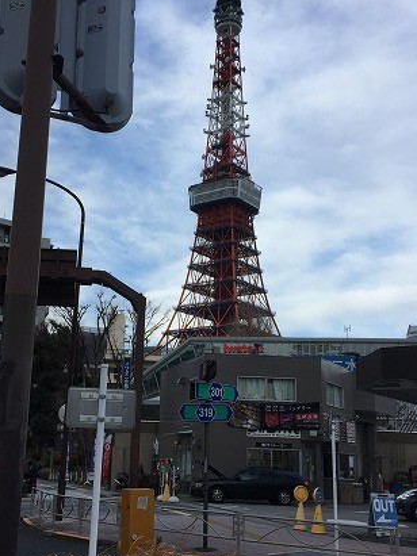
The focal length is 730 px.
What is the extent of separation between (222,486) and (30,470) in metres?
8.05

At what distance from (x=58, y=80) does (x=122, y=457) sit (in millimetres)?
42914

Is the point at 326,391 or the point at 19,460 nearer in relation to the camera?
the point at 19,460

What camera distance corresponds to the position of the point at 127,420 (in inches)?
296

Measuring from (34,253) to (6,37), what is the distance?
1.32m

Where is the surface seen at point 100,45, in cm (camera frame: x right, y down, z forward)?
(-65, -141, 441)

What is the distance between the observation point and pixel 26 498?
1193 inches

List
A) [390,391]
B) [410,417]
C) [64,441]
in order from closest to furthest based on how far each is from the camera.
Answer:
[64,441]
[390,391]
[410,417]

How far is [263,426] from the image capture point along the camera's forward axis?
125ft

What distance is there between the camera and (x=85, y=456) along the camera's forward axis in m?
49.1

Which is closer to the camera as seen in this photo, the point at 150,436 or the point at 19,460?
the point at 19,460

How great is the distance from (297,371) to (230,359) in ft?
11.7

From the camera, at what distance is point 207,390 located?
14797 millimetres

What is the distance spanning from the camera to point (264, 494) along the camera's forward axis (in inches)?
1208

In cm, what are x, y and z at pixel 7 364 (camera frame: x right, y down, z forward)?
(-107, 46, 386)

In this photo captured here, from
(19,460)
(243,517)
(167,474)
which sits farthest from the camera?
(167,474)

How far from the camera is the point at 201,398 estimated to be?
14.9m

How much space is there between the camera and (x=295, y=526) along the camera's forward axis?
1885 cm

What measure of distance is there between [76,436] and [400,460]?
2553 centimetres

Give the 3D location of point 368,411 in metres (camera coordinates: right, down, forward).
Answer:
(9.38, 7.87, 43.54)

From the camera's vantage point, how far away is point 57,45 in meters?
4.39

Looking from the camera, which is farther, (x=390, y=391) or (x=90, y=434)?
(x=90, y=434)

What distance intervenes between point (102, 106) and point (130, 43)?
0.44 m
